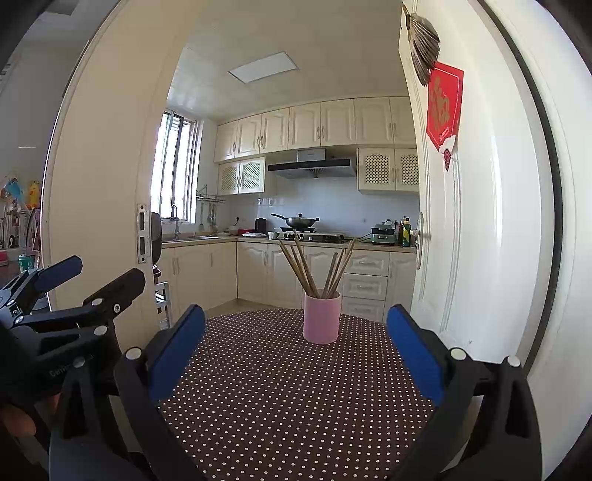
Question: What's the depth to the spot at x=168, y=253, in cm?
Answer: 161.8

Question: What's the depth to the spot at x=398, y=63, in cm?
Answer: 127.1

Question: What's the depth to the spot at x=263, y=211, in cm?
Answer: 285.2

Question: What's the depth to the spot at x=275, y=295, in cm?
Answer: 229.7

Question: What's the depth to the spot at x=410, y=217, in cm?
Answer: 212.3

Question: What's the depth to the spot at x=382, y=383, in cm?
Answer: 30.4

